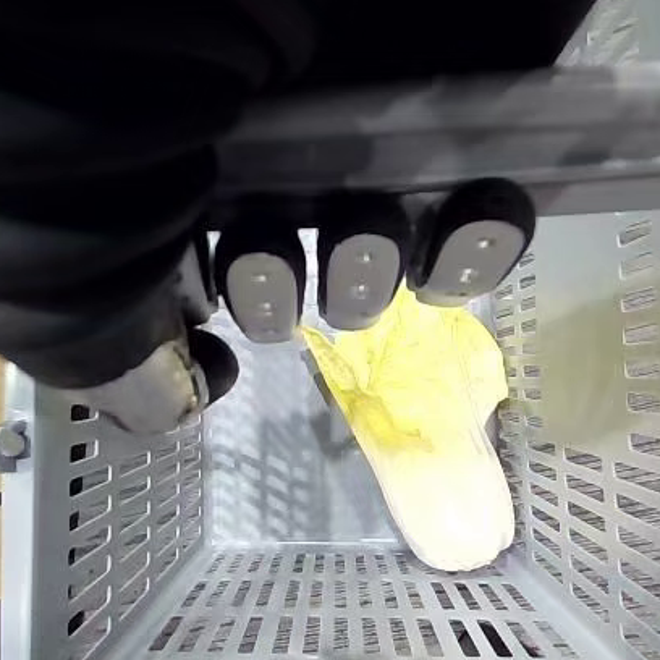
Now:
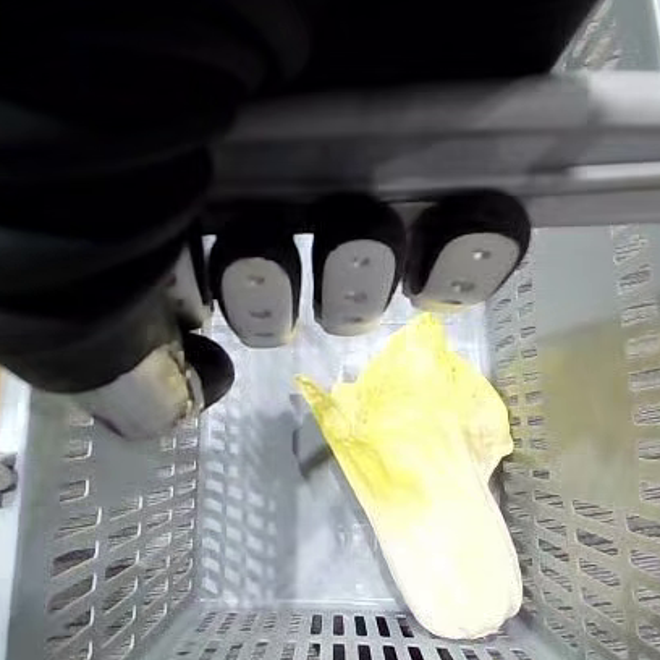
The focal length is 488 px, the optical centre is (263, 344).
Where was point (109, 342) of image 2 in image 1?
on the gripper
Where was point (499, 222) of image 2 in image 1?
on the gripper
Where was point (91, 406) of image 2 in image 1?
on the gripper
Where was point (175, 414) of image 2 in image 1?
on the gripper
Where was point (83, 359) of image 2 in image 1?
on the gripper
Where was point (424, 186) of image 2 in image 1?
on the gripper
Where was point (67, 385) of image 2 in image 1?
on the gripper
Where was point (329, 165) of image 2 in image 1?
on the gripper
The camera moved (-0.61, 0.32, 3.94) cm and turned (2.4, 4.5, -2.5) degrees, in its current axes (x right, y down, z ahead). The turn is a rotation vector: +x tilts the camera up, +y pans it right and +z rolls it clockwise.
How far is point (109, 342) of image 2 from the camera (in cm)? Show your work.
Match in image 1: it moves with the camera, so can't triangulate
Depth ≈ 6.9 cm
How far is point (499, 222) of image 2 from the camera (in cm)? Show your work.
Match in image 1: it moves with the camera, so can't triangulate
Depth ≈ 7.8 cm
